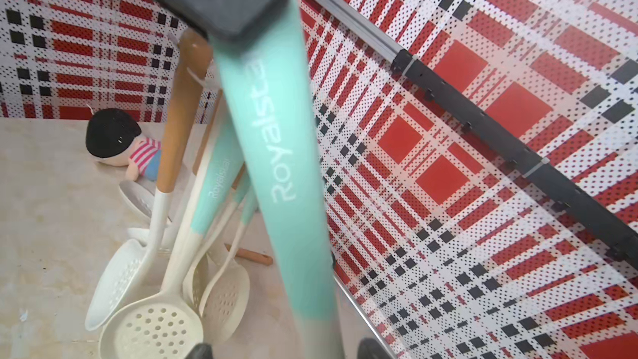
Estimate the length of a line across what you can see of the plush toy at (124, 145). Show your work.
Physical size ~ 9.8 cm
Opposite edges: (112, 165), (138, 125)
Size in the image = sqrt((138 - 112)**2 + (165 - 125)**2) = 48 px
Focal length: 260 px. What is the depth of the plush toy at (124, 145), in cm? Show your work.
Distance from the camera = focal length * physical size / size in the image = 260 * 9.8 / 48 = 53.1 cm
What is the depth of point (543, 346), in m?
0.454
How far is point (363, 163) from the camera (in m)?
0.621
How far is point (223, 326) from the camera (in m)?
0.365
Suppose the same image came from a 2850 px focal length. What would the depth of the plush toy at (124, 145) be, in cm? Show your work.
Distance from the camera = focal length * physical size / size in the image = 2850 * 9.8 / 48 = 581.9 cm
